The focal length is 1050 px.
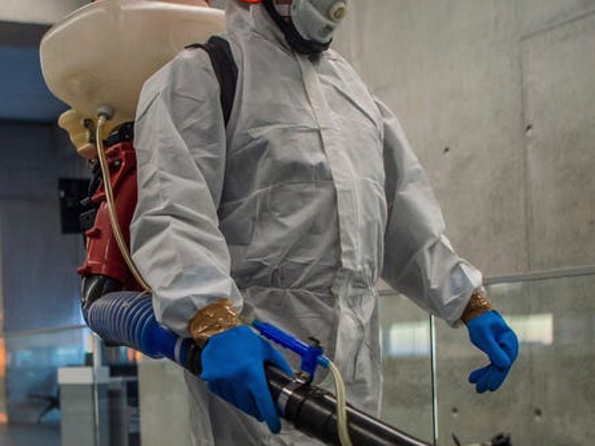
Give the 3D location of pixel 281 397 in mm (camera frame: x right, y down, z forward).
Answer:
(-27, 281, 1694)

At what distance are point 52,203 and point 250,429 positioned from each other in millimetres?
16162

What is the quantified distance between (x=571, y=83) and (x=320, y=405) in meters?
4.08

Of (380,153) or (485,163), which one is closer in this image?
(380,153)

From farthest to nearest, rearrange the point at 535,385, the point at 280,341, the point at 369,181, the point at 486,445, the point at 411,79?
1. the point at 411,79
2. the point at 535,385
3. the point at 369,181
4. the point at 280,341
5. the point at 486,445

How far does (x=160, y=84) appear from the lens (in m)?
2.00

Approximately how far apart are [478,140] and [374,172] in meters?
3.84

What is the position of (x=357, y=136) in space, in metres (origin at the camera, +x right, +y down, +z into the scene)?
(0.11, -0.17, 2.14)

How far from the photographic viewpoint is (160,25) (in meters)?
2.36

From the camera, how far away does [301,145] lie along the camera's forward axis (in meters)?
2.04

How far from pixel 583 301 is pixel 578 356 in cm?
17

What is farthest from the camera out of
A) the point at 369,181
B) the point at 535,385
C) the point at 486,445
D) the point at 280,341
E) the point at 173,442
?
the point at 173,442

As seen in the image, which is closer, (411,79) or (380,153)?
(380,153)

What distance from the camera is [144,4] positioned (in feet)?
7.75

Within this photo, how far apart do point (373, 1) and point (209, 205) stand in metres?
4.91

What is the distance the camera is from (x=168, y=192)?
1.86 meters

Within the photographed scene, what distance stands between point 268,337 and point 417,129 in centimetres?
456

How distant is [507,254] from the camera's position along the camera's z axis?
224 inches

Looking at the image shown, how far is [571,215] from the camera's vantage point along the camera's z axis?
536cm

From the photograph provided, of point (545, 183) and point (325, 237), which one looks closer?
point (325, 237)

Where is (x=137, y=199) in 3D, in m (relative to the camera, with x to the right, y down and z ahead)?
(-0.31, -0.05, 2.04)

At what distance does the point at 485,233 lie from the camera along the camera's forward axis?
583 centimetres

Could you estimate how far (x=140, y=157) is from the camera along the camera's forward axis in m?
1.97
